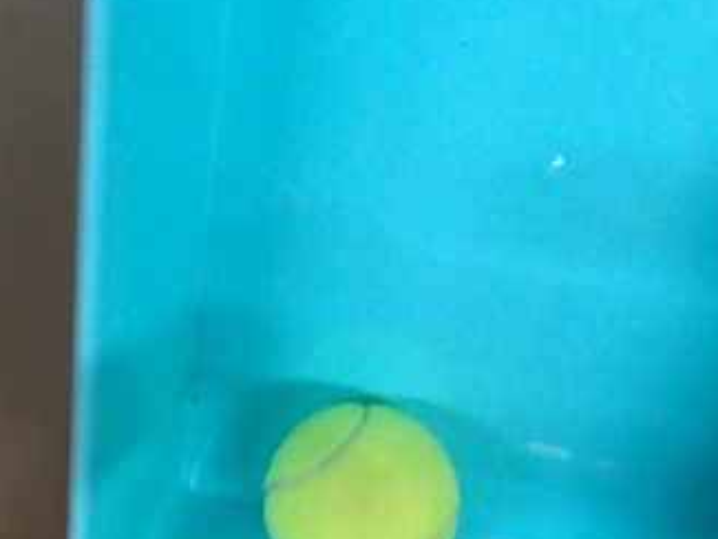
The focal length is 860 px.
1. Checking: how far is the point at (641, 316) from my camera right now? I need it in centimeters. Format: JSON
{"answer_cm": 29.9}
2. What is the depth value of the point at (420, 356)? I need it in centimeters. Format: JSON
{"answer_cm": 30.8}
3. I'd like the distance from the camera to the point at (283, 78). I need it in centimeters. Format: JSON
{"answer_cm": 27.5}
